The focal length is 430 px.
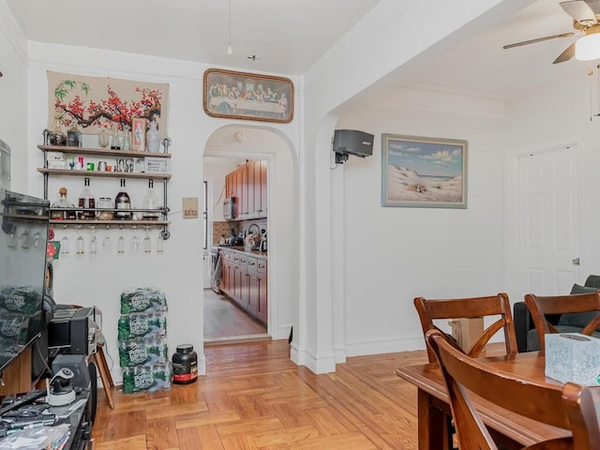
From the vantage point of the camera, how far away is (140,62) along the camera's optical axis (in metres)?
3.38

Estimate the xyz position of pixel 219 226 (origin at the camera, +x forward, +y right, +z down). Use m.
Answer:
(8.75, -1.65, 0.03)

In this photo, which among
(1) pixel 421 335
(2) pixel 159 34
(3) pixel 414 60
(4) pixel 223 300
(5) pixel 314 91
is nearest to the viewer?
(3) pixel 414 60

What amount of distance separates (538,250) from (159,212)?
3581mm

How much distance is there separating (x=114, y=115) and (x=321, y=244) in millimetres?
1944

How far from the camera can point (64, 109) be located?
10.4ft

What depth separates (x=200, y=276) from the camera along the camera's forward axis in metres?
3.54

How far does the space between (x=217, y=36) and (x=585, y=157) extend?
129 inches

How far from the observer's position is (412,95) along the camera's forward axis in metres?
4.21

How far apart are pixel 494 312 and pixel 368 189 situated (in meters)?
2.52

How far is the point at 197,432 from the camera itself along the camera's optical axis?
2.51 metres

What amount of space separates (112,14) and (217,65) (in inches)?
38.6

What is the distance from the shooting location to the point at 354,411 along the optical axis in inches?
111

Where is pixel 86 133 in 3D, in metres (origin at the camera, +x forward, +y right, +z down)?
(3.25, -1.63, -0.70)

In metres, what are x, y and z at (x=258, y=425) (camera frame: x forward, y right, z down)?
(2.60, -0.26, 1.22)

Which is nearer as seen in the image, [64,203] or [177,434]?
[177,434]

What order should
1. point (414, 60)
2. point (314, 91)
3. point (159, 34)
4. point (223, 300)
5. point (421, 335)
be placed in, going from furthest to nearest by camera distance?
point (223, 300) > point (421, 335) > point (314, 91) > point (159, 34) > point (414, 60)

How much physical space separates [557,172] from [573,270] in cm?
93

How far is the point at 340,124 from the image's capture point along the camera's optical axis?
159 inches

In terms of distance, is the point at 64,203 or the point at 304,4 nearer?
the point at 304,4

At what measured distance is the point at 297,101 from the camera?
12.7ft

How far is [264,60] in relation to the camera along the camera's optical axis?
136 inches

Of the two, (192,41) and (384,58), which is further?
(192,41)
